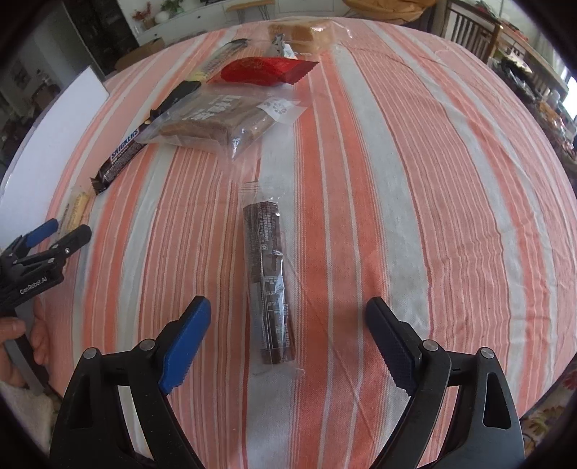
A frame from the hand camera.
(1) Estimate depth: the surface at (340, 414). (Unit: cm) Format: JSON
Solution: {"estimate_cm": 9.4}
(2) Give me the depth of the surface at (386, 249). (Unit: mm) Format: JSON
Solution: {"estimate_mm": 126}
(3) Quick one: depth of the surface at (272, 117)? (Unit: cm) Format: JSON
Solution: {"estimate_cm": 15.7}
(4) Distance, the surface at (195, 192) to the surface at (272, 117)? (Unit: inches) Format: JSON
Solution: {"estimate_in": 3.3}
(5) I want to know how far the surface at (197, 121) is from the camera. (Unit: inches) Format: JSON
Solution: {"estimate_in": 6.0}
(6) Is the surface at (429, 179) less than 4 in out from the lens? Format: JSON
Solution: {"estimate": false}
